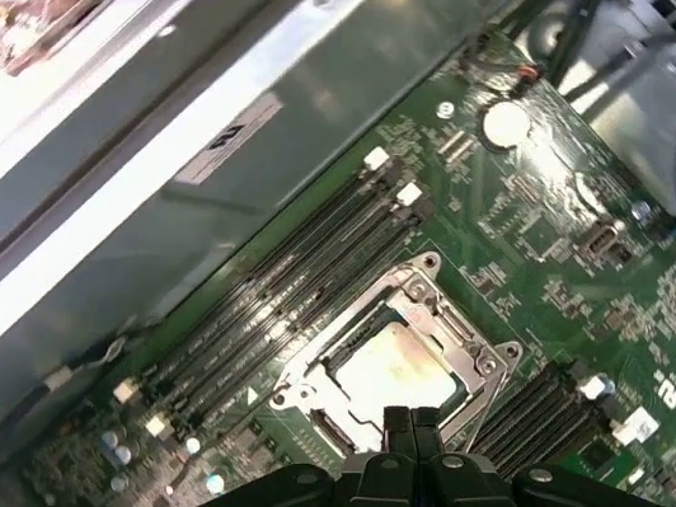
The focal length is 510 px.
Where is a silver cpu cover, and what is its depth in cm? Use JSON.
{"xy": [400, 347], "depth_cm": 22.2}
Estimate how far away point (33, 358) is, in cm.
15.2
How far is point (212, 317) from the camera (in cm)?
23.0
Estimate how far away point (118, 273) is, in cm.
14.2
